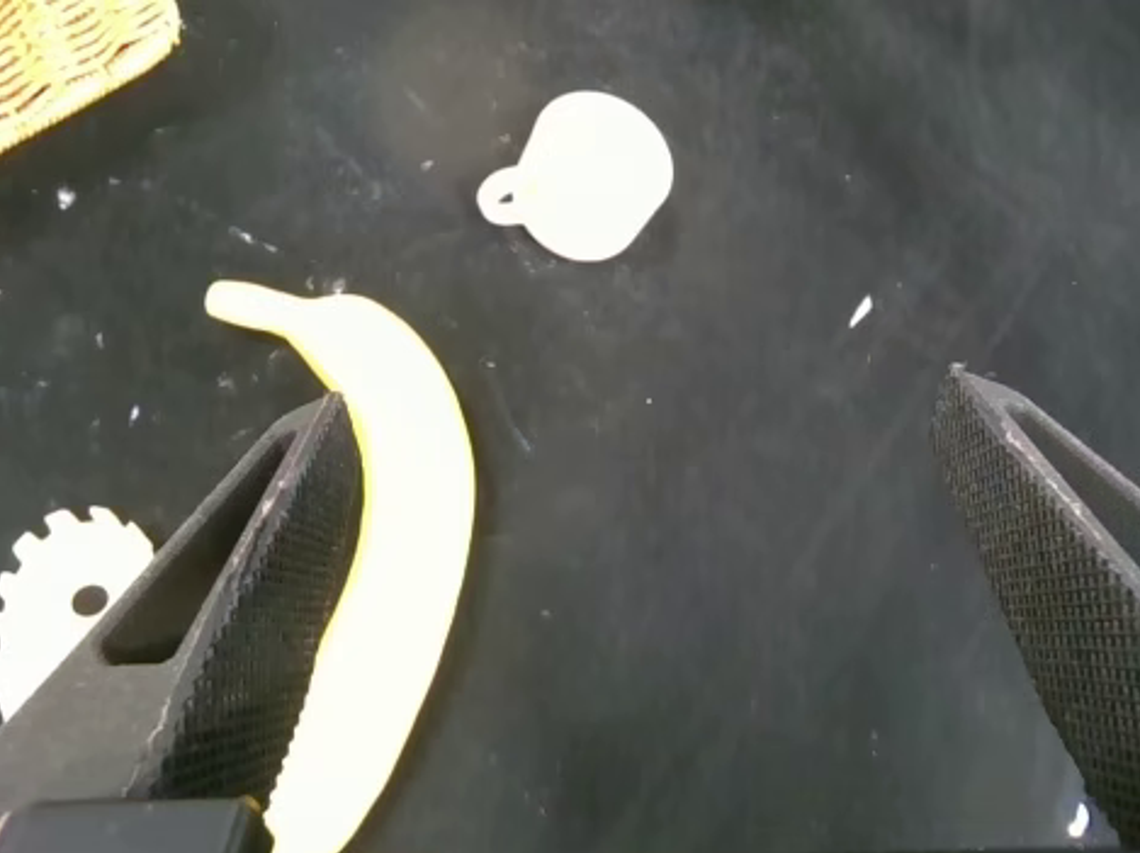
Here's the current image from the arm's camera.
**Question:** What would you say the width of the small cup is? Give it in m. A rough figure will do.
**Answer:** 0.05

**Question:** Find which of the small cup and the banana lies farther from the camera.
**Answer:** small cup

